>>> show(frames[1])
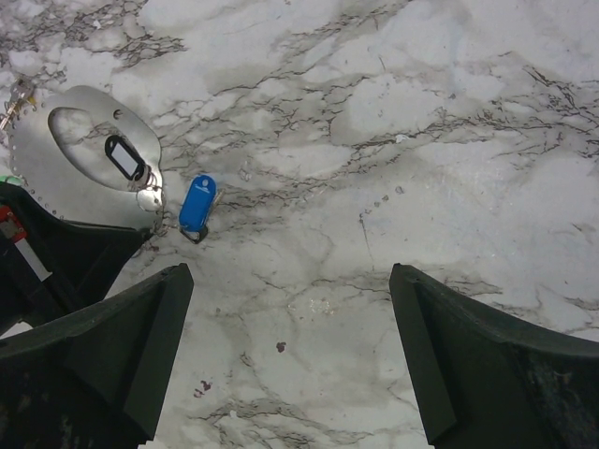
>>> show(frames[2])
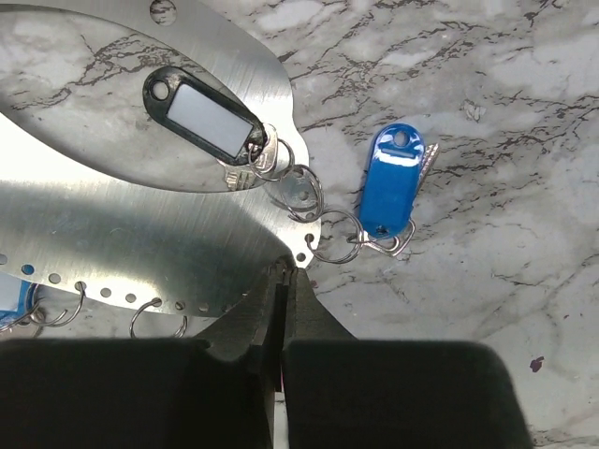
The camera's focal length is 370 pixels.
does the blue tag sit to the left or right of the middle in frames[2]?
Right

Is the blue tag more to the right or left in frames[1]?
Left

